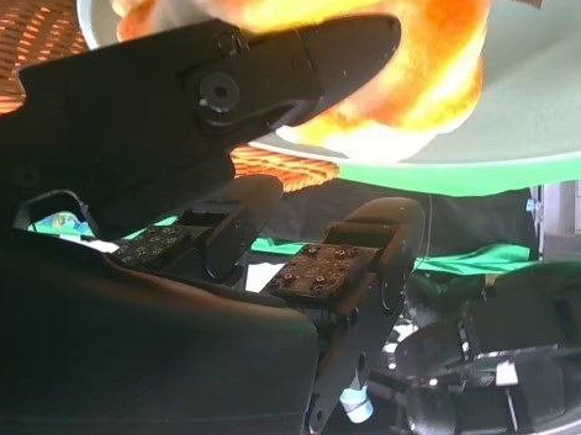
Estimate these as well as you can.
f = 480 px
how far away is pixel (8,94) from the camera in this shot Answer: 253 millimeters
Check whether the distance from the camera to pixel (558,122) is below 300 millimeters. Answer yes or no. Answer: yes
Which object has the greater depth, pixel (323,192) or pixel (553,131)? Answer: pixel (323,192)
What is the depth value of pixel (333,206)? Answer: 1018 millimeters
